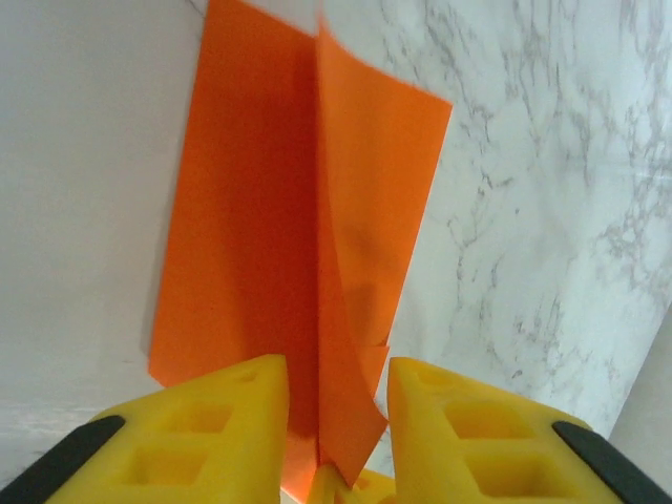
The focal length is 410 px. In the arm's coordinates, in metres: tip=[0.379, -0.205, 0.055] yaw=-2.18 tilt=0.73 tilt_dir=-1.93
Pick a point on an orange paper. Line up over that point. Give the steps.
Orange paper: pixel (311, 154)
Where the gripper would land: (249, 311)
Gap right in the picture: about 0.023 m
Gap up in the picture: about 0.045 m
Picture right, in the arm's axes = (cos(yaw), sin(yaw)) = (cos(-2.18), sin(-2.18)) = (-0.572, -0.820)
Picture up, in the arm's axes = (-sin(yaw), cos(yaw)) = (0.820, -0.572)
Move = gap right * picture right + gap up * picture up = 0.023 * (-0.572, -0.820) + 0.045 * (0.820, -0.572) = (0.024, -0.045) m
New position = tip + move = (0.379, -0.205) + (0.024, -0.045) = (0.403, -0.250) m
Distance to move = sqrt(0.024^2 + (-0.045)^2) = 0.051 m
Already lined up (within 0.02 m)? 0.051 >= 0.02, so no
